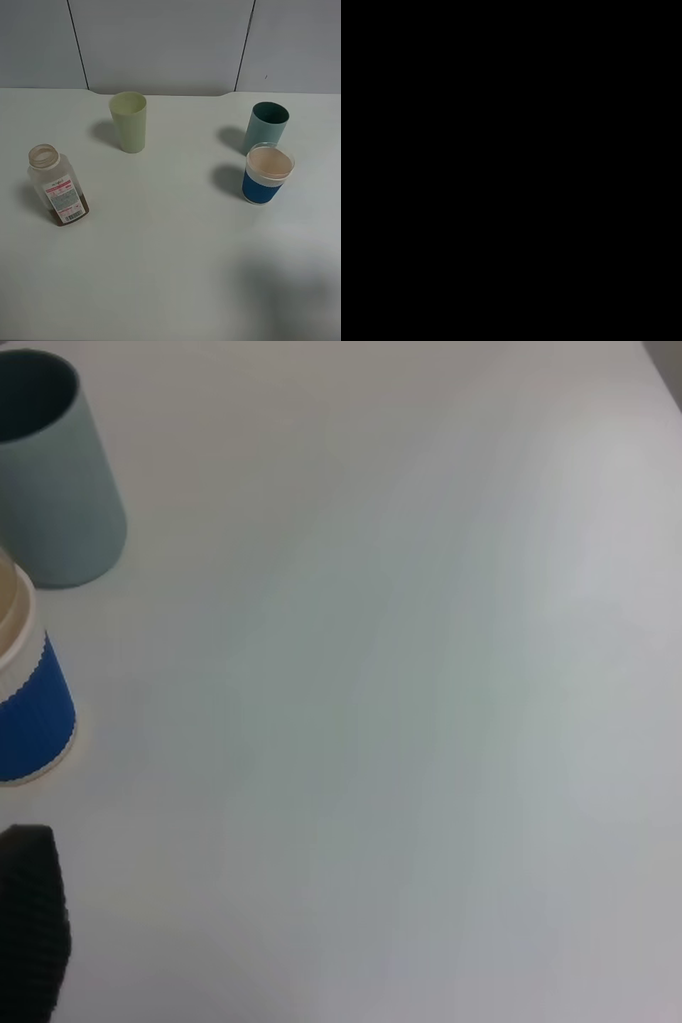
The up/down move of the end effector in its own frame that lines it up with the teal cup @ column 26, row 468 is 16 mm up.
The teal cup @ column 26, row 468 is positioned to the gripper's left.
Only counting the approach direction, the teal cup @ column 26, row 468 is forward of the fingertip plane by 297 mm.
